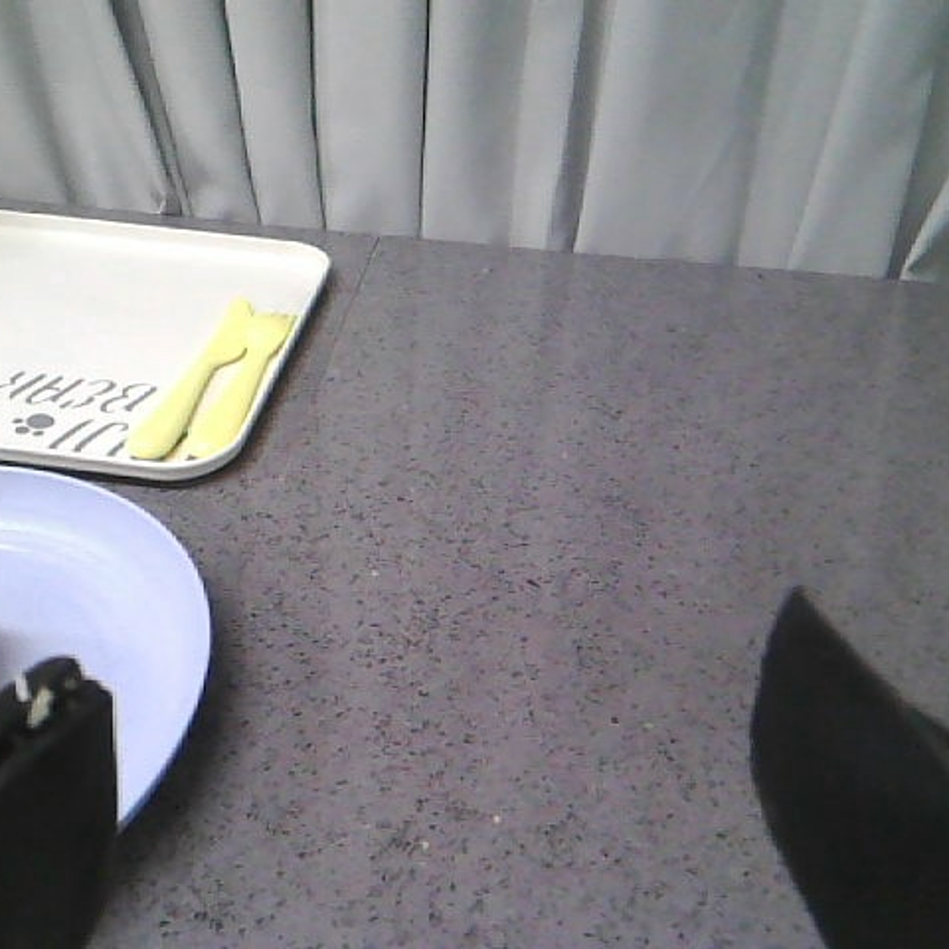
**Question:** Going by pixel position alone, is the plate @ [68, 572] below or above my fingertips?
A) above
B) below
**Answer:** A) above

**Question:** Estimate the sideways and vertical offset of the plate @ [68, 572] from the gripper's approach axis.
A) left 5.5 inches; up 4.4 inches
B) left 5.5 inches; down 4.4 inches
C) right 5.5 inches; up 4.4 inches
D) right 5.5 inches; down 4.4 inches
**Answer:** B) left 5.5 inches; down 4.4 inches

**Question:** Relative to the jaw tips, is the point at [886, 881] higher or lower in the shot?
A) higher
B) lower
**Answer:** B) lower

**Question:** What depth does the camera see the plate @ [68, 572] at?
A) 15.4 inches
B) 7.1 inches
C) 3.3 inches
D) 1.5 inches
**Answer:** A) 15.4 inches

